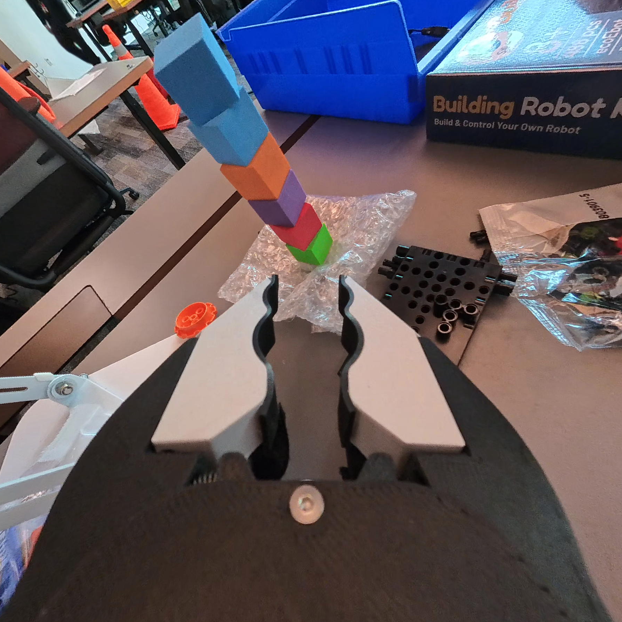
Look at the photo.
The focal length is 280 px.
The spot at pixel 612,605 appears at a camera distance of 112 mm.
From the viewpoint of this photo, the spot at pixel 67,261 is 1070 mm away.
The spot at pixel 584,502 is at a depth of 127 mm.
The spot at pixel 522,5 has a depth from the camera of 235 mm.
